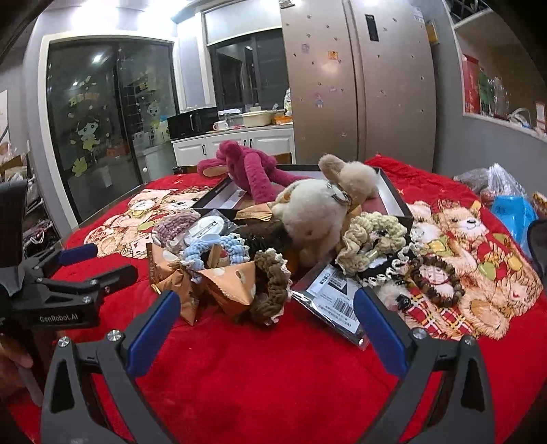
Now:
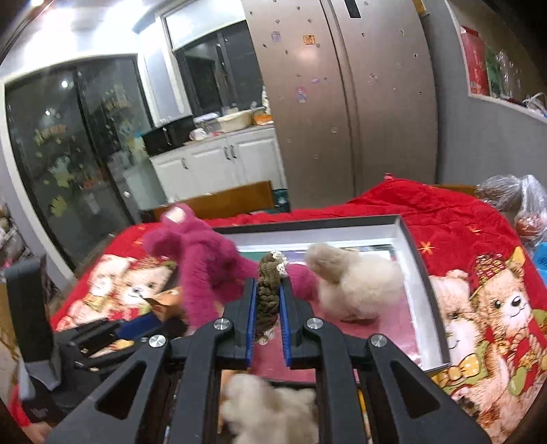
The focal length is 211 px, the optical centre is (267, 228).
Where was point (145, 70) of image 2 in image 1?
[178, 59]
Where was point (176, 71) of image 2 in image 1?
[208, 64]
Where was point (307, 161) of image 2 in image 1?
[318, 158]
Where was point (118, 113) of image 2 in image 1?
[148, 94]
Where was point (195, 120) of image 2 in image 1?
[219, 113]
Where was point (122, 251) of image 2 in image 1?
[161, 187]
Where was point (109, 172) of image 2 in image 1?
[132, 146]
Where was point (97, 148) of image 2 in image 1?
[124, 121]
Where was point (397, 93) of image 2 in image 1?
[402, 108]
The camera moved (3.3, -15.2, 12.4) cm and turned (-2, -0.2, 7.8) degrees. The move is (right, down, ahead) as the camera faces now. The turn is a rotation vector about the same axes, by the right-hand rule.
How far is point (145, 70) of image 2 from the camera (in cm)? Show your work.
In image 1: (178, 59)
Lens distortion: too large to triangulate
Estimated depth ≈ 150.3 cm
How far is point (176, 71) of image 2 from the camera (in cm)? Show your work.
In image 1: (208, 64)
Lens distortion: too large to triangulate
Estimated depth ≈ 156.5 cm
